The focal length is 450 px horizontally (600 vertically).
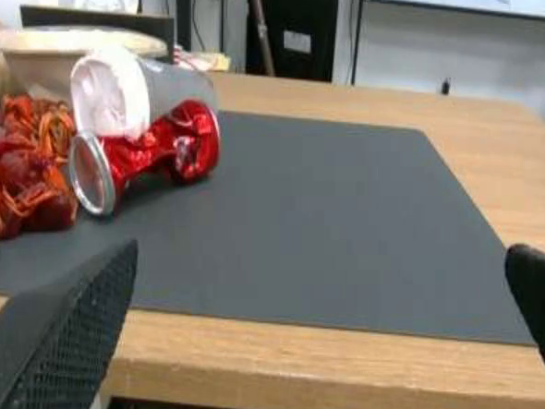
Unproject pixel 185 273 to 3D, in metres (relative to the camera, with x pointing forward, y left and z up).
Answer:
(0.283, 0.055, -0.033)

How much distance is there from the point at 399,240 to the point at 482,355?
10.8 cm

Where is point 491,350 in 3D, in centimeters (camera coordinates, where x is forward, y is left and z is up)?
(23.3, -11.7, -5.8)

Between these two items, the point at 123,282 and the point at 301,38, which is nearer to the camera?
the point at 123,282

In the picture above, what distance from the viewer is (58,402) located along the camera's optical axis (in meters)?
0.08

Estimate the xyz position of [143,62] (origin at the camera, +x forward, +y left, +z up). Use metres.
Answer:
(0.410, 0.115, 0.095)

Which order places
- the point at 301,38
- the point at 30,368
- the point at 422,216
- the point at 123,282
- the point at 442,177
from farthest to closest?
the point at 301,38
the point at 442,177
the point at 422,216
the point at 123,282
the point at 30,368

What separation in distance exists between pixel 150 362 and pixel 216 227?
12.4 centimetres

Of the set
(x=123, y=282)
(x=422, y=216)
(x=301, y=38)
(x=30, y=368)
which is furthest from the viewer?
(x=301, y=38)

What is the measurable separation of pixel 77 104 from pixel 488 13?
2.60 metres

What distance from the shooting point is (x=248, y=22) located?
2736mm

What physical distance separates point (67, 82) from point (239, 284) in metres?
0.35

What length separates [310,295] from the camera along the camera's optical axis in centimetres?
26.9

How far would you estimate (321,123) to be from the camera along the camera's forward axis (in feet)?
1.91

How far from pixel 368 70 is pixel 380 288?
271.4 cm

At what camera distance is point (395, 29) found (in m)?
2.77

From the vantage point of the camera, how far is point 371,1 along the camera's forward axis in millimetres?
2497

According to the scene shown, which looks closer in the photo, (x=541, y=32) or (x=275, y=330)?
(x=275, y=330)

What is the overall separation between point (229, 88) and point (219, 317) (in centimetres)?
50.1

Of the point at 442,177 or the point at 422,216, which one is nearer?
the point at 422,216

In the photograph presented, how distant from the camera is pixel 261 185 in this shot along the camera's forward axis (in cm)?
40.6

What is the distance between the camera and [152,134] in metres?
0.36

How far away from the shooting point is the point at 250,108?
2.055 feet
